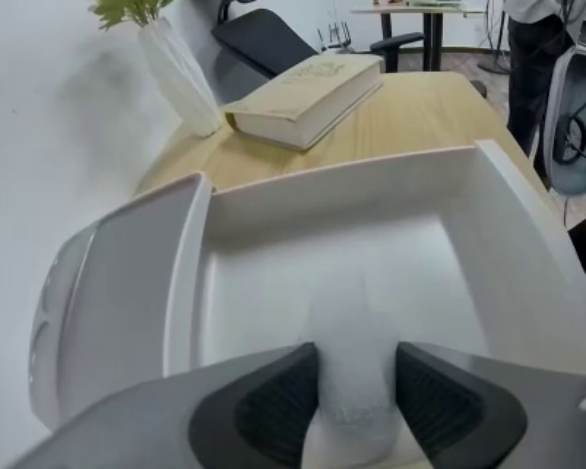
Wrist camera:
Prompt: the spot at (405, 132) further than 5 inches from cam
Yes or no?
Response: Yes.

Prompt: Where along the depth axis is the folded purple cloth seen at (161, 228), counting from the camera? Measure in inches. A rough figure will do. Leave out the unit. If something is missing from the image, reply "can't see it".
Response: can't see it

Prompt: Locate the vase and estimate the distance from the camera (inches). If something is missing from the image, reply "can't see it".
Response: (180, 84), 13 inches

Prompt: Find the distance between the spot at (494, 399) and the spot at (402, 393). Measure in inches. A rough figure will do. Leave out the unit.
Response: 2

Prompt: Where in the image can you see any box? If something is missing from the image, reply "can't see it".
Response: (532, 252)

